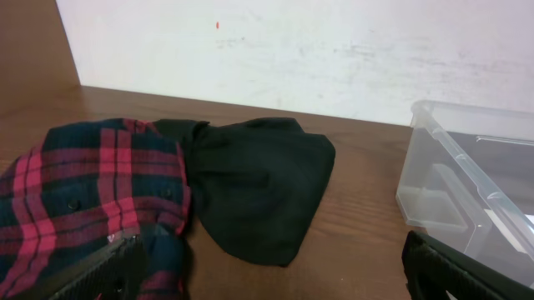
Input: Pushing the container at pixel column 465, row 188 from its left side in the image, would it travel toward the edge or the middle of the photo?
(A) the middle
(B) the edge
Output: (B)
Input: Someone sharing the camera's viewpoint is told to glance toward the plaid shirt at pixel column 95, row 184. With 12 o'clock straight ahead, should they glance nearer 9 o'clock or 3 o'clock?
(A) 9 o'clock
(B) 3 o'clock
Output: (A)
